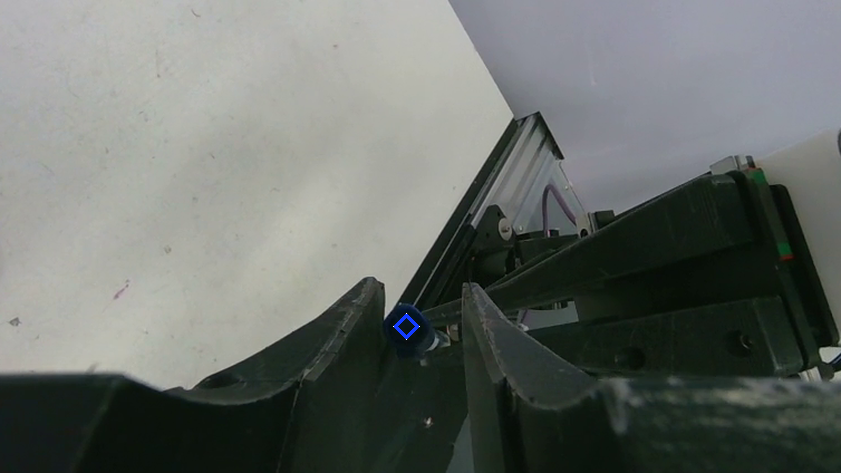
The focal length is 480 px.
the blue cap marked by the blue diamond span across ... 12 mm.
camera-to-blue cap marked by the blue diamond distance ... 134 mm.
